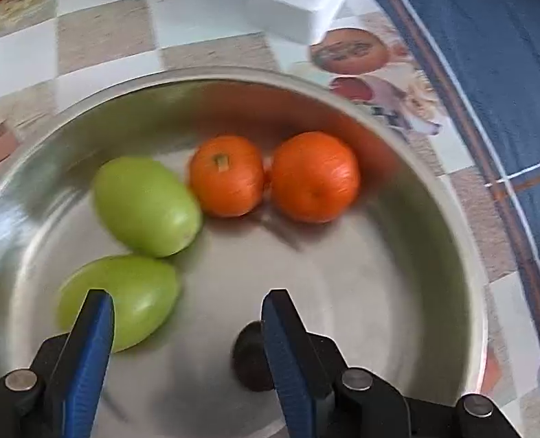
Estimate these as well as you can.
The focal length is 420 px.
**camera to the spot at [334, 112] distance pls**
188 millimetres

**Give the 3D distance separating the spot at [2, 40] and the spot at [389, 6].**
277 millimetres

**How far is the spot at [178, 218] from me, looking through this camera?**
167 millimetres

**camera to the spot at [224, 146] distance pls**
181 millimetres

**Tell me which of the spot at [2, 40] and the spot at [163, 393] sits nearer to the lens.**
the spot at [163, 393]

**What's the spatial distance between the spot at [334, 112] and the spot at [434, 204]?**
61 millimetres

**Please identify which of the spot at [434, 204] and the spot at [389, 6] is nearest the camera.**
the spot at [434, 204]

